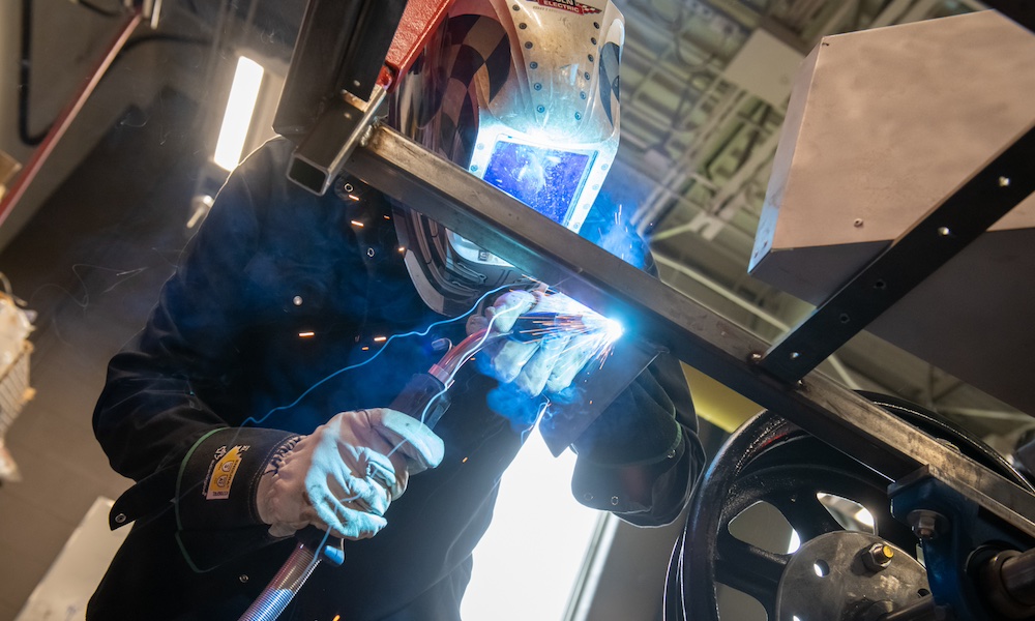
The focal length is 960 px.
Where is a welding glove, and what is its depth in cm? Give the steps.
Pixel: (345, 474)
Edge pixels: (260, 515), (434, 433)
Apparent span = √((434 − 260)² + (515 − 433)²) = 192 px
Real span ≈ 16.1 cm
Depth = focal length × real span ÷ apparent span = 960 × 16.1 ÷ 192 = 80.5 cm
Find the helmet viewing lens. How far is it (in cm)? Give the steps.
Pixel: (540, 176)
Edge pixels: (489, 160), (582, 188)
Apparent span = √((582 − 489)² + (188 − 160)²) = 97 px
Real span ≈ 10.6 cm
Depth = focal length × real span ÷ apparent span = 960 × 10.6 ÷ 97 = 104.9 cm
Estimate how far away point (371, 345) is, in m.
0.965
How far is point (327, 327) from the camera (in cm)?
96.2
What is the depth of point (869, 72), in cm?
72.6
